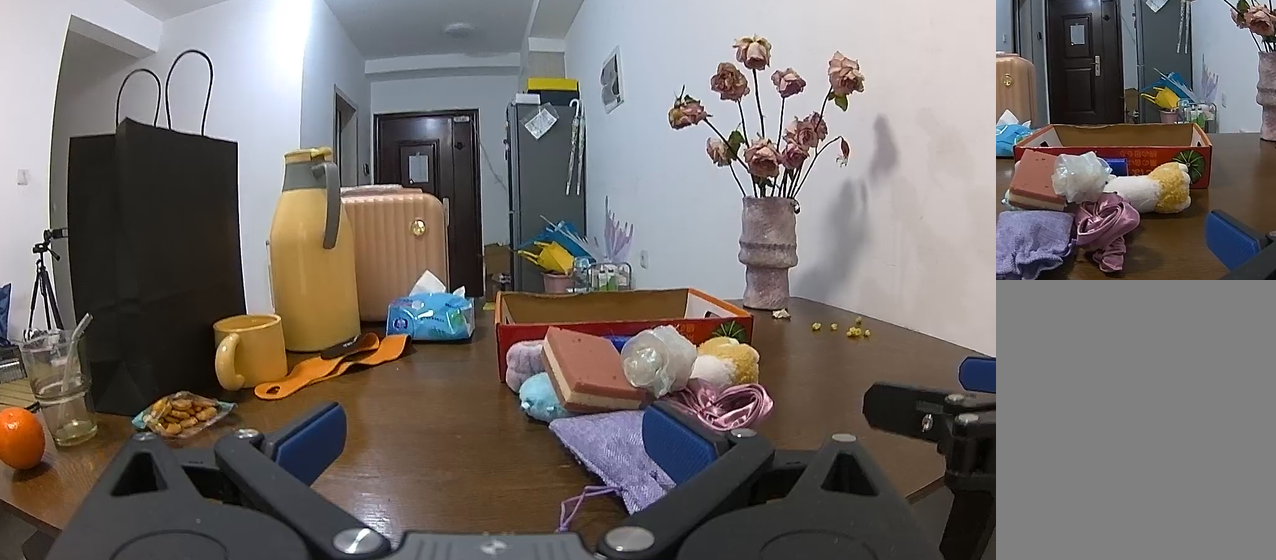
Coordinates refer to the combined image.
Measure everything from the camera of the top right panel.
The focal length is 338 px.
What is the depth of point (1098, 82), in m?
5.177
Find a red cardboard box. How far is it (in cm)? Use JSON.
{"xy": [1145, 157], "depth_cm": 52.6}
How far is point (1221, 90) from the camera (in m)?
2.201
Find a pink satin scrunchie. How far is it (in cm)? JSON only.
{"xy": [1107, 227], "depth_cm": 30.9}
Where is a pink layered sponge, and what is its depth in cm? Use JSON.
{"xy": [1040, 180], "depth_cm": 41.7}
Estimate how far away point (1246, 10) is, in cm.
73.0
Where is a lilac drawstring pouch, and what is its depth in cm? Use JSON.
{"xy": [1031, 243], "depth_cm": 31.4}
